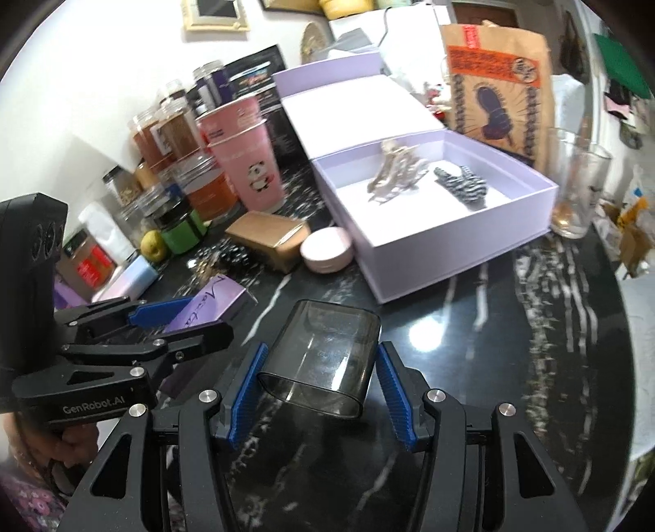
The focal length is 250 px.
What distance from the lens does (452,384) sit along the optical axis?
0.464 feet

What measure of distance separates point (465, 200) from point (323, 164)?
19.5 cm

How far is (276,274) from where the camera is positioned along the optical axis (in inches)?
10.39

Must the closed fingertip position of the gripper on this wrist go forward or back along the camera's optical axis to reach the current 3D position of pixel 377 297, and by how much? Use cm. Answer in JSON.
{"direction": "forward", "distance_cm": 7.8}

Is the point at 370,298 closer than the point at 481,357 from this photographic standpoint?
No

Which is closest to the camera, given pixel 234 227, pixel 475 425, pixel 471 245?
pixel 475 425

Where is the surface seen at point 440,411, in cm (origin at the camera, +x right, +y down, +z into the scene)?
(3.8, 4.2, 6.7)

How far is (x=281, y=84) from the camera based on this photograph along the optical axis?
1.235 feet

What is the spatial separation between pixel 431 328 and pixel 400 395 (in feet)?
0.36

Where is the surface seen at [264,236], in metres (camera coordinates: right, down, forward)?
(-0.059, -0.044, 0.251)

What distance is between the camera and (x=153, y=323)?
6.12 inches

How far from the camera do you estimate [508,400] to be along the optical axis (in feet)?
0.39

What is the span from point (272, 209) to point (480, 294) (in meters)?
0.30

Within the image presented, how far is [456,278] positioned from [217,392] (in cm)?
19.9

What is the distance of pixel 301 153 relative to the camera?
49.7cm

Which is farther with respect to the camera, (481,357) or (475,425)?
(481,357)

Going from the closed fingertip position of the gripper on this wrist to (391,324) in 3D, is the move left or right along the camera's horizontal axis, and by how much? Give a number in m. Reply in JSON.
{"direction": "right", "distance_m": 0.052}

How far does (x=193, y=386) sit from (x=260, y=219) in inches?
7.55

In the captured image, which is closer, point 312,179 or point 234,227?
point 234,227

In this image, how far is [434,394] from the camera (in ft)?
0.24

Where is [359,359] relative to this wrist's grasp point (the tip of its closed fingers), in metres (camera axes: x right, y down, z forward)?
(0.013, -0.006, -0.037)

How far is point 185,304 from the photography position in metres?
0.17

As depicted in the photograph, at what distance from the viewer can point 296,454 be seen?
0.448 ft

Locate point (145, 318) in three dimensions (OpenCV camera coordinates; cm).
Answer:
(-13.0, 2.8, 15.0)

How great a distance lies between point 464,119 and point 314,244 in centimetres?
29.8

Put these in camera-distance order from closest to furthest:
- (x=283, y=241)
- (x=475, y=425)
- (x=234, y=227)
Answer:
1. (x=475, y=425)
2. (x=283, y=241)
3. (x=234, y=227)

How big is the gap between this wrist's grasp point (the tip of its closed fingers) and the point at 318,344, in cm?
3.3
